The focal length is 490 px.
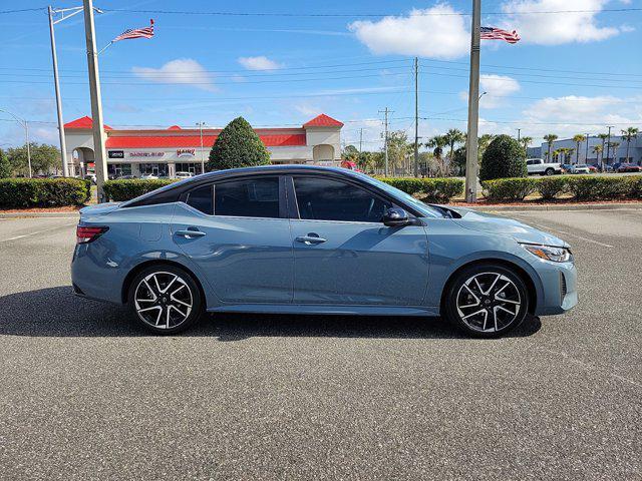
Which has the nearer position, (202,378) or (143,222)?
(202,378)

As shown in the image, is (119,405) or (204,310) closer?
(119,405)

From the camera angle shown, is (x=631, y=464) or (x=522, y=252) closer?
(x=631, y=464)

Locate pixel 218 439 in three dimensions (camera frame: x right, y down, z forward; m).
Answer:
(-0.59, 1.14, 2.78)

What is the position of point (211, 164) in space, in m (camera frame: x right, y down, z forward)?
(-4.09, -2.82, 18.08)

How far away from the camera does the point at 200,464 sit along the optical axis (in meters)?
2.56

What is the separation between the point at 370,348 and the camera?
4.12 metres

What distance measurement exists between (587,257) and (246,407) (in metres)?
6.95

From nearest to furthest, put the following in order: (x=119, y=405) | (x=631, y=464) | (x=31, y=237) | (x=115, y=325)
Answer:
(x=631, y=464) < (x=119, y=405) < (x=115, y=325) < (x=31, y=237)

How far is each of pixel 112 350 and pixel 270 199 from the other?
1.88 meters

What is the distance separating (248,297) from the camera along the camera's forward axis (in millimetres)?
4375

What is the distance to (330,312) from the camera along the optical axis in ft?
14.3

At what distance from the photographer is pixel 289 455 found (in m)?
2.63

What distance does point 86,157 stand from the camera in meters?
59.6

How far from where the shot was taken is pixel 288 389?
134 inches

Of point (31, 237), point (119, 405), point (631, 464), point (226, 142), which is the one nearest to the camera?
point (631, 464)

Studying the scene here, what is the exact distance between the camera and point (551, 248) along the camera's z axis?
4285 millimetres

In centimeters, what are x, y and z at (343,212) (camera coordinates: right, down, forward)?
(20, -25, 437)

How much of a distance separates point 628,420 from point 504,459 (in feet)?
3.14

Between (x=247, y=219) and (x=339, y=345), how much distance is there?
1389 millimetres

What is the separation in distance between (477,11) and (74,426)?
62.2 feet

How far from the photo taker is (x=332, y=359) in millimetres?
3902

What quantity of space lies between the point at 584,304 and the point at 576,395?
242 centimetres
